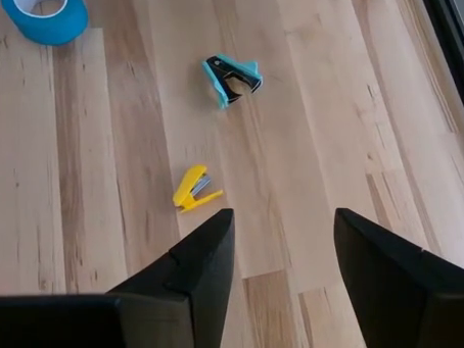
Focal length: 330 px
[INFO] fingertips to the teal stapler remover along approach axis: 0.222 m
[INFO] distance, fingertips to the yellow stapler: 0.177 m
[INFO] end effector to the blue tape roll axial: 0.244 m
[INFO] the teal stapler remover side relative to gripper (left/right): Left
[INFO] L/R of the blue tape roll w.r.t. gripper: Left
